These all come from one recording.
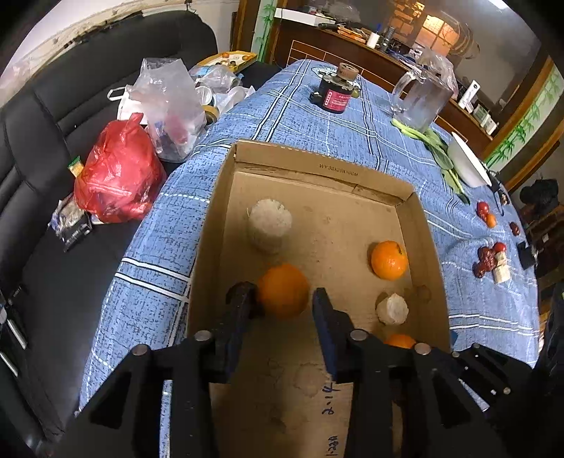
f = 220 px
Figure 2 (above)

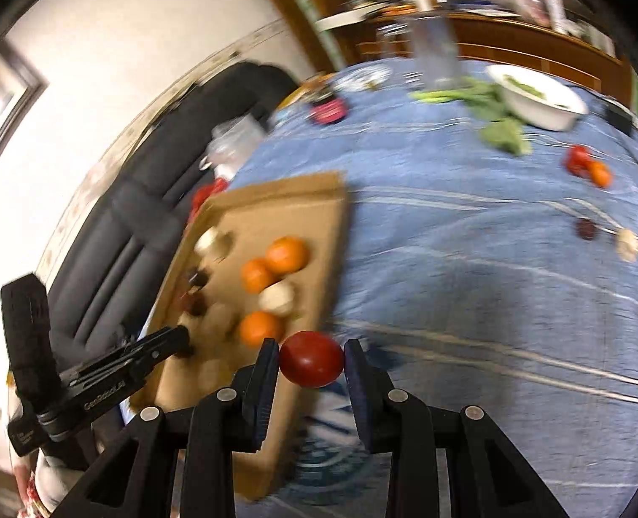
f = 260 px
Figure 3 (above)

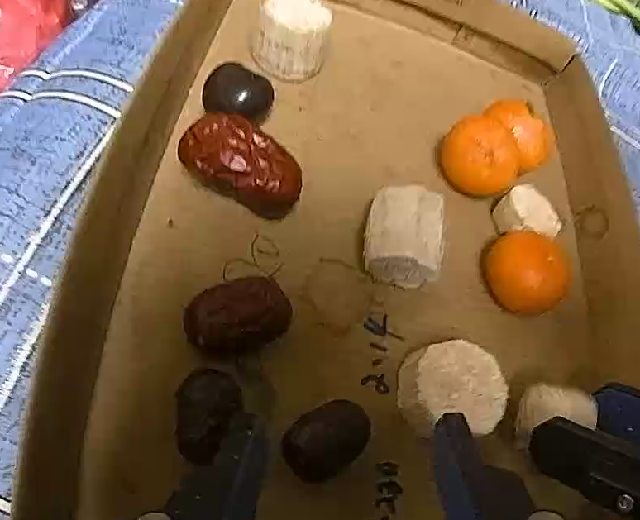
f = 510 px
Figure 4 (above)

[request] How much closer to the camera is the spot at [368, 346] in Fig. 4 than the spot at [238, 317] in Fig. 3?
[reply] 0.082 meters
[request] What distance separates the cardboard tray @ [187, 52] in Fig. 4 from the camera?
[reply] 0.189 meters
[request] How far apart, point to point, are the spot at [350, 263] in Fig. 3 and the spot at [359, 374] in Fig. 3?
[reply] 0.152 meters
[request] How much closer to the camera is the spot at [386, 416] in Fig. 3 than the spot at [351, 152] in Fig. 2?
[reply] 0.200 meters
